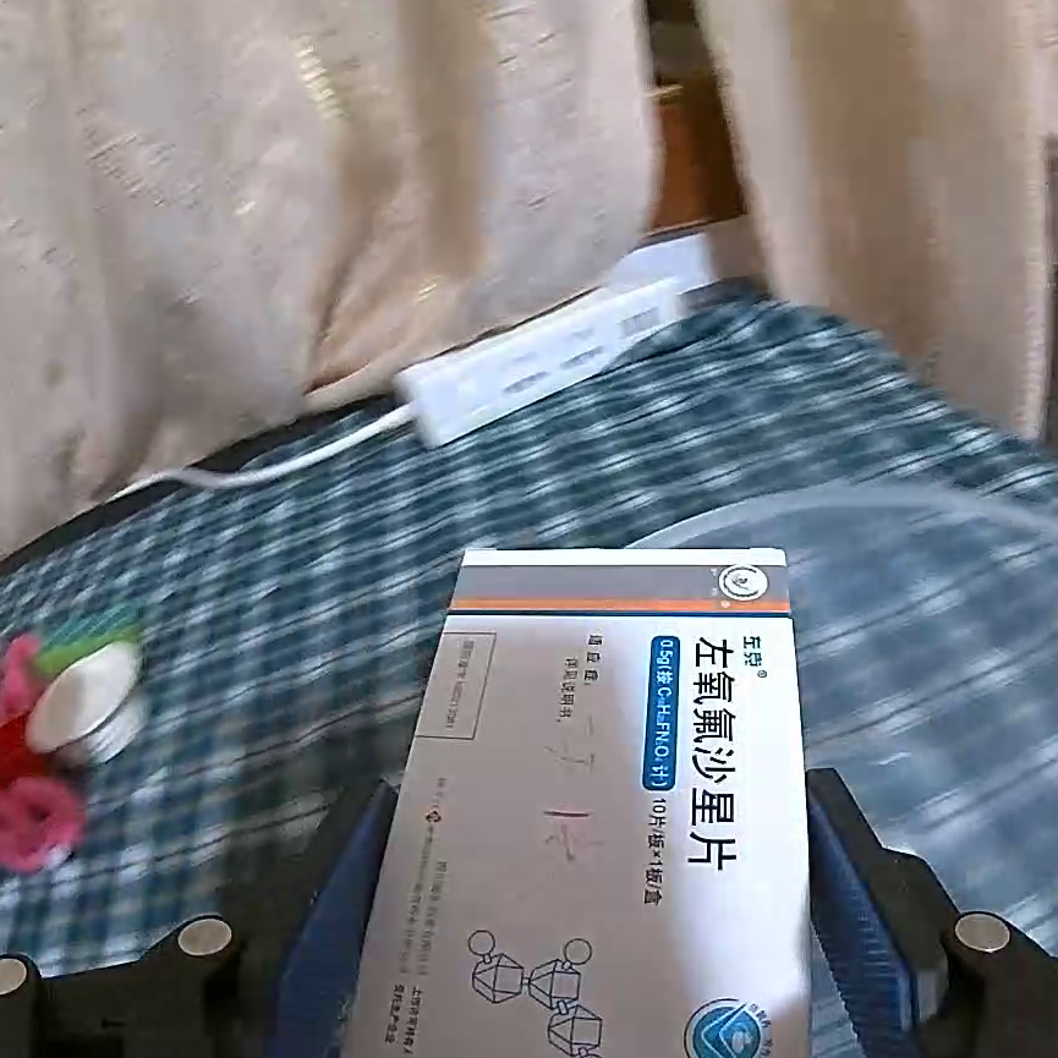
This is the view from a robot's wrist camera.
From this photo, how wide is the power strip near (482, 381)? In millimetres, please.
About 46 millimetres across.
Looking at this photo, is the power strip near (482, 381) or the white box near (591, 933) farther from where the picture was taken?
The power strip is the farther one.
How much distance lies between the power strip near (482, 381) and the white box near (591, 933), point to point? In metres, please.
Around 0.38 metres, point to point.
